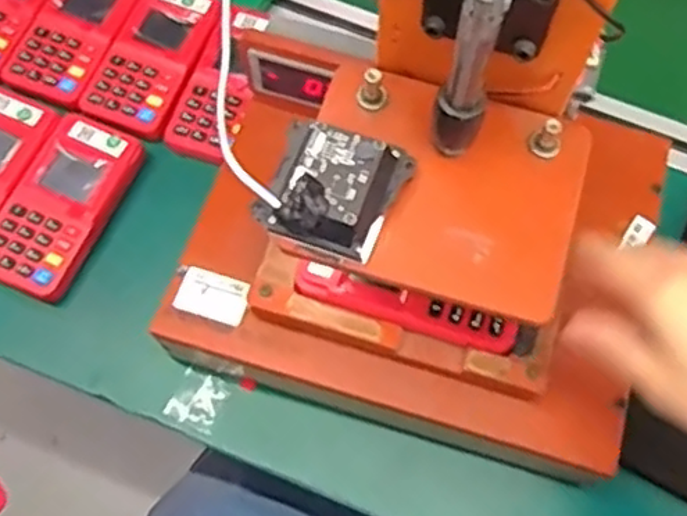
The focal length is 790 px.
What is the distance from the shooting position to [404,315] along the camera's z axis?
1.395ft

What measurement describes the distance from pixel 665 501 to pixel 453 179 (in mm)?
243

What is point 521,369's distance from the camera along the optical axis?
0.422m

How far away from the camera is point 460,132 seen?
0.364 meters

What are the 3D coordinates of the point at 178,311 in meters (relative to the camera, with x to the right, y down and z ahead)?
(-0.093, 0.029, 0.463)

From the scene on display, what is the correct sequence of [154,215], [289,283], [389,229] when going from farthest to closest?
[154,215], [289,283], [389,229]

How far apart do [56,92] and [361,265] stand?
1.026ft

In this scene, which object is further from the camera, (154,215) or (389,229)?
(154,215)

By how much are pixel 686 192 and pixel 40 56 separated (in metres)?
0.475

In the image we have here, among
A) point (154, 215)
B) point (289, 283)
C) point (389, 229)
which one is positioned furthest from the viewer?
point (154, 215)

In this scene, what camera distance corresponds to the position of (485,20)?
287 mm

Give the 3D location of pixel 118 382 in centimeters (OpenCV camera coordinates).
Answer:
(-14.1, 7.7, 52.2)

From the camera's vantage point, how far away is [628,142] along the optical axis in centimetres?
49.5

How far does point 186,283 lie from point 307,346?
0.078m

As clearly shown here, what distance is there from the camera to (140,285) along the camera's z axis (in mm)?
552

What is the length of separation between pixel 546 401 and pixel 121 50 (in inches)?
15.03

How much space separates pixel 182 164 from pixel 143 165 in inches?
1.04

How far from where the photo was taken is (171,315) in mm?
464

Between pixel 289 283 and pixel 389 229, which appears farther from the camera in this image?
pixel 289 283

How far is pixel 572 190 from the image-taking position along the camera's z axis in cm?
37.7

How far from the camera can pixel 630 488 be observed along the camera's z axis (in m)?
0.477

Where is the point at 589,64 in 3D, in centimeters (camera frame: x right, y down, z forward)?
(11.9, -9.4, 36.8)
